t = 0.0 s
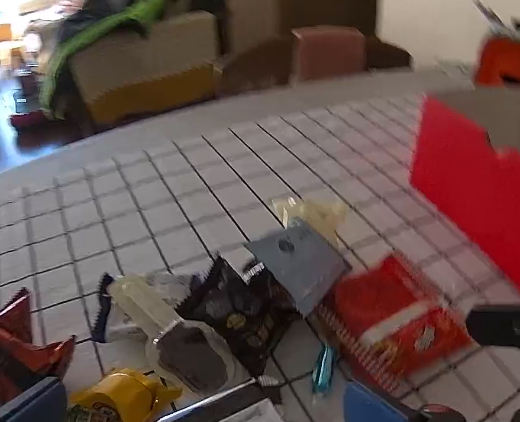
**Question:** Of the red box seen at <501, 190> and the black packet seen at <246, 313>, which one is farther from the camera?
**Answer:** I'd go with the red box.

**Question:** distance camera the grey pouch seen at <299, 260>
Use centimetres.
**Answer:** Looks like 29.6 cm.

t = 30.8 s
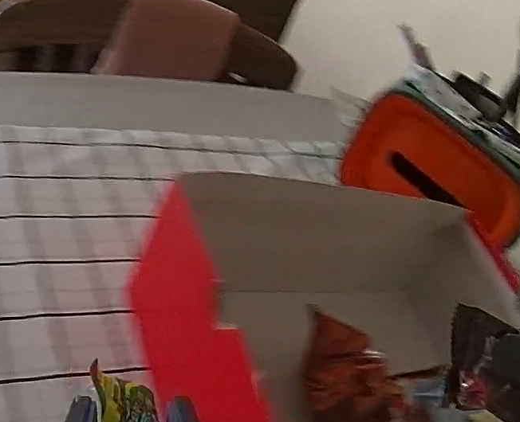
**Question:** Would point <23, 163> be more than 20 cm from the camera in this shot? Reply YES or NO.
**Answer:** YES

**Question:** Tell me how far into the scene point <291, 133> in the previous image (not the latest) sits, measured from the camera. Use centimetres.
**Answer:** 56.7 cm.

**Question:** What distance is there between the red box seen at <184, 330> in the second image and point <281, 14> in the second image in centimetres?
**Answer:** Close to 245.6 cm.

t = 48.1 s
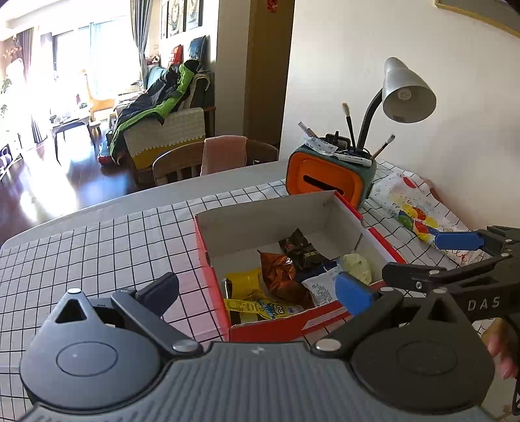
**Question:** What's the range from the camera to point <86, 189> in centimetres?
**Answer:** Around 196.5 cm.

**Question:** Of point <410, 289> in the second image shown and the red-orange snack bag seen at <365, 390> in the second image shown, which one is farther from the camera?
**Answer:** I think point <410, 289> in the second image shown.

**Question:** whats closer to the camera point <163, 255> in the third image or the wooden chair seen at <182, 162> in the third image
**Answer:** Should be point <163, 255> in the third image.

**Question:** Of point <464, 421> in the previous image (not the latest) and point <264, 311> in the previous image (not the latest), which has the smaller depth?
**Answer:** Point <464, 421> in the previous image (not the latest) is nearer the lens.

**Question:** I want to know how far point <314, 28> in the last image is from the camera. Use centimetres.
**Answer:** The camera is 84.1 cm from point <314, 28> in the last image.

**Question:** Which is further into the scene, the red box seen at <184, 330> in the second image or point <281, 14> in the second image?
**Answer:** That would be point <281, 14> in the second image.

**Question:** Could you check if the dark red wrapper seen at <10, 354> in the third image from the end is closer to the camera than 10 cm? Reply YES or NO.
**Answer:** NO

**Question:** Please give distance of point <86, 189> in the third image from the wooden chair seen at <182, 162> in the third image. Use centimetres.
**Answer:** About 184.2 cm.

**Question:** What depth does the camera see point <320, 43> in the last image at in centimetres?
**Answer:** Maybe 85.4 cm.

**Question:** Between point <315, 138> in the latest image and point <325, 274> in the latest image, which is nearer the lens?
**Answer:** Point <325, 274> in the latest image is closest.

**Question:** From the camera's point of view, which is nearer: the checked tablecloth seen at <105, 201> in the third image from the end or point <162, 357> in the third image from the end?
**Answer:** I'd say point <162, 357> in the third image from the end.

